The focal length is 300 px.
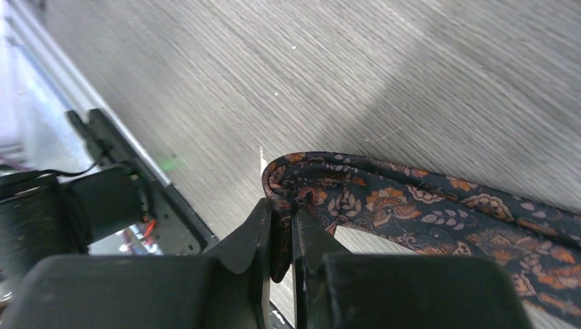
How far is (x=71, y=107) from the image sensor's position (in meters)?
0.36

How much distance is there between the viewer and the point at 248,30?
0.18 metres

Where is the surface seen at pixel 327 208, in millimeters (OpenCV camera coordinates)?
(21, 21, 156)

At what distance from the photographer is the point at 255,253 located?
77 mm

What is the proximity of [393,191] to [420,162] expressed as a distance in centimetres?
2.0

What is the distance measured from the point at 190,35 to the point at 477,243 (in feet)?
0.72

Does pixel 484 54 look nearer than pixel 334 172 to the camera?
Yes

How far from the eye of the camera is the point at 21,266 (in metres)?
0.20

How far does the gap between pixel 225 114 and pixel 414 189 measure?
0.453 feet

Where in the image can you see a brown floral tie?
(425, 205)

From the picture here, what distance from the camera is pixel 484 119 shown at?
129 millimetres

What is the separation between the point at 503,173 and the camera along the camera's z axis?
0.430 feet

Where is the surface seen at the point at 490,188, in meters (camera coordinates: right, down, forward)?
(0.094, 0.009, 0.135)

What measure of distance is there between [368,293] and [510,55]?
133 mm

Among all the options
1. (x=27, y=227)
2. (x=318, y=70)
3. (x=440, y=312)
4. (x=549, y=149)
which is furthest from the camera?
(x=27, y=227)

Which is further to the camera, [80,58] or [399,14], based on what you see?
[80,58]

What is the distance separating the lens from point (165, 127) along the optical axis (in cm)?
26.4

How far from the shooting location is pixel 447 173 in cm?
14.4
